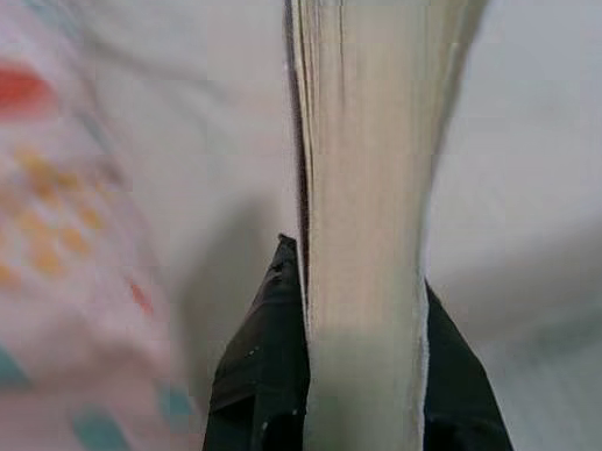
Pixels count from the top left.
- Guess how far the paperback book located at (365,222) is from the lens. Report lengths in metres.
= 0.074
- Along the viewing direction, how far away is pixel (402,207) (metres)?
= 0.075
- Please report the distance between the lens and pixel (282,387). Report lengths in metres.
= 0.064
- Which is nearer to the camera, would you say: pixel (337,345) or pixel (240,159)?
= pixel (337,345)
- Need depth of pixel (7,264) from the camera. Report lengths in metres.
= 0.233
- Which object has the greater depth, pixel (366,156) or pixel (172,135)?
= pixel (172,135)
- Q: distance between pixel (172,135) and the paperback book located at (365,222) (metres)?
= 0.398
